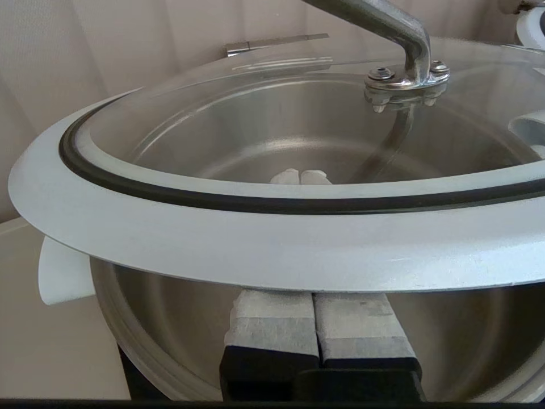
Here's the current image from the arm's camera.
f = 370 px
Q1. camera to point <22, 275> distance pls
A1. That's 0.357 m.

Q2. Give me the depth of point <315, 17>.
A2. Roughly 0.437 m.

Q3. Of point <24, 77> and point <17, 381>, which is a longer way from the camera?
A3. Point <24, 77> is deeper.

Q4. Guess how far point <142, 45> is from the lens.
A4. Somewhere near 0.376 m.

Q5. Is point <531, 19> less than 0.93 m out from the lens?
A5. yes

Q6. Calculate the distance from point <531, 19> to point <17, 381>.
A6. Just about 0.616 m.

